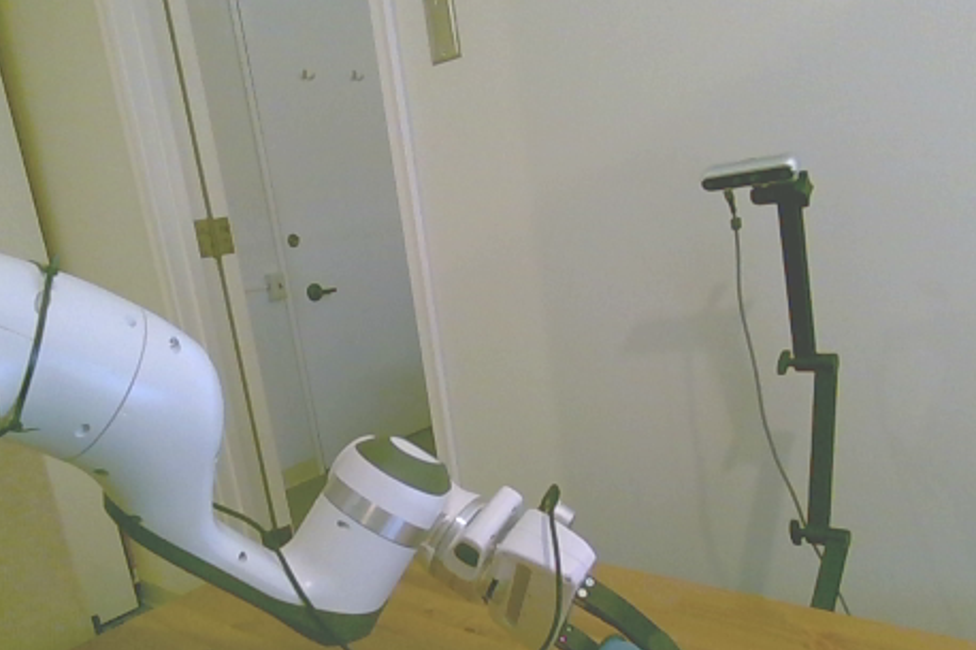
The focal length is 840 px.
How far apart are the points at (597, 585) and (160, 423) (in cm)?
37.0
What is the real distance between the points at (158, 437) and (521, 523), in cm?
29.8
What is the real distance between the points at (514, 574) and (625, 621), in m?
0.103
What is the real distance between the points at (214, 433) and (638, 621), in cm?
37.1
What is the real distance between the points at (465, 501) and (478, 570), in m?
0.067
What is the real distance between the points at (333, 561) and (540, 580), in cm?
17.2
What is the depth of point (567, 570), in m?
0.665
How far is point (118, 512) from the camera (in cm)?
56.6
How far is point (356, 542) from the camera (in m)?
0.667
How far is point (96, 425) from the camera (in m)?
0.508
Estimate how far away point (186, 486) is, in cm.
55.9
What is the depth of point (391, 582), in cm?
69.2
